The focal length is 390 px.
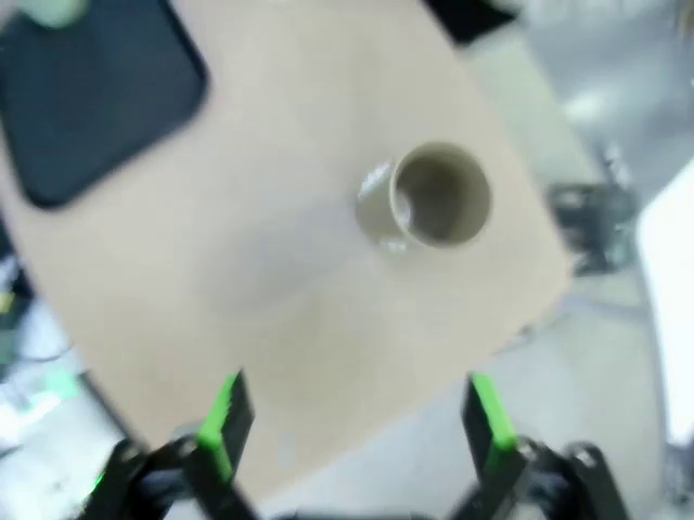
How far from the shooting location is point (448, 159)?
0.307 meters

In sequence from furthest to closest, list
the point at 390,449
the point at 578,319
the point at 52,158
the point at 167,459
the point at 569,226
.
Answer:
the point at 578,319 → the point at 390,449 → the point at 569,226 → the point at 52,158 → the point at 167,459

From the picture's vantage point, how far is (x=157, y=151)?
0.382 meters

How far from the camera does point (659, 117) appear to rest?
1.642 meters

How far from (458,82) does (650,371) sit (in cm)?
220.3

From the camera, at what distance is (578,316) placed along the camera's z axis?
1.586 m

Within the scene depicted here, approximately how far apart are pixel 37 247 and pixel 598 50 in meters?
2.340

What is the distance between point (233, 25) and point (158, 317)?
0.350 meters

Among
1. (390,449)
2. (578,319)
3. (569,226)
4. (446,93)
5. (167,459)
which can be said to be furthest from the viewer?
(578,319)

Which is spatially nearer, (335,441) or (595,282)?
(335,441)

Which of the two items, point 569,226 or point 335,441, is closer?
point 335,441

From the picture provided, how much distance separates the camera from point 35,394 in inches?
17.87

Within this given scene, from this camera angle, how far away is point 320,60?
411 millimetres

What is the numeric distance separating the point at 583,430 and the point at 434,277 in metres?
1.814

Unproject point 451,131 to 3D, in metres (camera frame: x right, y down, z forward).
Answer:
(0.127, -0.173, 0.449)

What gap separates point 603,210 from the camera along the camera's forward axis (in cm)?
112.4

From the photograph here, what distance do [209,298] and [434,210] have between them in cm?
25.2

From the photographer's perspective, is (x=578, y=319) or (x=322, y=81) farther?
(x=578, y=319)

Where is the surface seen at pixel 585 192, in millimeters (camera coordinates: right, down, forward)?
(971, -331, 1387)

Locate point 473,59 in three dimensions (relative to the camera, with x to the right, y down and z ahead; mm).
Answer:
(509, -872, 1381)

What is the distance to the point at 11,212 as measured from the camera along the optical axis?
0.342m

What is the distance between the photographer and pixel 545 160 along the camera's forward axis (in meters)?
1.474

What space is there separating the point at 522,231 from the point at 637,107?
195.0cm
